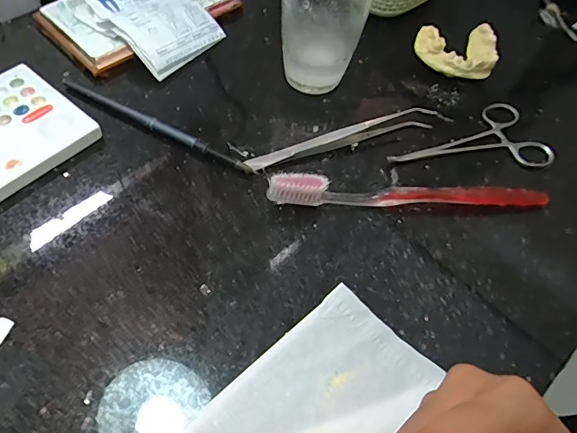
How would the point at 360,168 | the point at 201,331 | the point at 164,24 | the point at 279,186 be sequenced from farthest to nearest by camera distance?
1. the point at 164,24
2. the point at 360,168
3. the point at 279,186
4. the point at 201,331

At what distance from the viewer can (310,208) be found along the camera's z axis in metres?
0.304

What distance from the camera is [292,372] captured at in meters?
0.245

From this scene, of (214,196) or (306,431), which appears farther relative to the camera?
(214,196)

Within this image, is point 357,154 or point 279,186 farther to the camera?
point 357,154

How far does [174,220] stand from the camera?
29.1 cm

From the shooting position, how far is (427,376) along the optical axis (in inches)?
9.72

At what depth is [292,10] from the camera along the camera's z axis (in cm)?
31.2

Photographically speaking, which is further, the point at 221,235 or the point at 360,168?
the point at 360,168

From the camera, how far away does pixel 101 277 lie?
26.4cm

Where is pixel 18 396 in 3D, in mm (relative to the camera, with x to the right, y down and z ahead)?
(-134, 90, 224)

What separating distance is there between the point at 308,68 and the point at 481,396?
0.254 metres

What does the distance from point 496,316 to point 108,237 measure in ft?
0.773

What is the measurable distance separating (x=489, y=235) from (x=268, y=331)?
6.29 inches

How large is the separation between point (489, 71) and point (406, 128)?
91mm

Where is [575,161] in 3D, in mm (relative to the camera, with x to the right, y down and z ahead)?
(209, -40, 351)

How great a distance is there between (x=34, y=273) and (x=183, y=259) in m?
0.085

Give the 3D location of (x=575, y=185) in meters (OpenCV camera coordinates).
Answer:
(0.200, -0.022, 0.337)

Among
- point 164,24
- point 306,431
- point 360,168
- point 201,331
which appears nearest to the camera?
point 306,431

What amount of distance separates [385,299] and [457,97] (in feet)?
0.641

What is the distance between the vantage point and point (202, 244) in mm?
284

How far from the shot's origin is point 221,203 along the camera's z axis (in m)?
0.302

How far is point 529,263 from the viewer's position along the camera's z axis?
0.992ft
